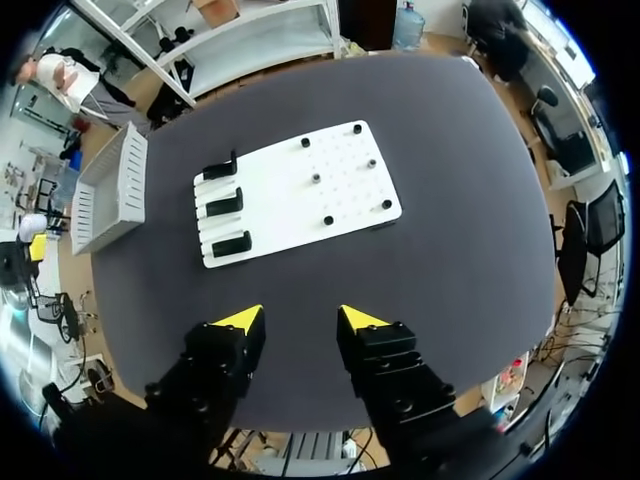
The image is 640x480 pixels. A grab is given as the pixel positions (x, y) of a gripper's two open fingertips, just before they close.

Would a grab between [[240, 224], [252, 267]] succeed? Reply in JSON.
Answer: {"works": true}

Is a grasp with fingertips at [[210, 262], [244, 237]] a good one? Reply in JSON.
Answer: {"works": false, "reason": "finger_hits_object"}

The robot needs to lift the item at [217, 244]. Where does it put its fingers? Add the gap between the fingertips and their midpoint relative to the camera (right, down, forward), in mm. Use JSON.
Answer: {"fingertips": [[236, 232], [241, 261]], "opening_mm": 43, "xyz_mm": [-98, 19, 290]}

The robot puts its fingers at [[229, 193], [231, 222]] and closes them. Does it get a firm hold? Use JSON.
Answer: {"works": true}

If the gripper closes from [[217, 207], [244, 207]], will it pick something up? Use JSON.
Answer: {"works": false, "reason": "too_narrow"}

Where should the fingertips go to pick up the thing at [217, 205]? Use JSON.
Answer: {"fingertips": [[228, 194], [233, 220]]}

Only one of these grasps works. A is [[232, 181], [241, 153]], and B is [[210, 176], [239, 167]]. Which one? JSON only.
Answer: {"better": "A", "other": "too_narrow"}

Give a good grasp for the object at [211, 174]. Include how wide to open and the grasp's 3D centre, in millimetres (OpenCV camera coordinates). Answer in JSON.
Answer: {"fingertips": [[223, 160], [226, 183]], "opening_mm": 43, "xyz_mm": [-129, -96, 303]}

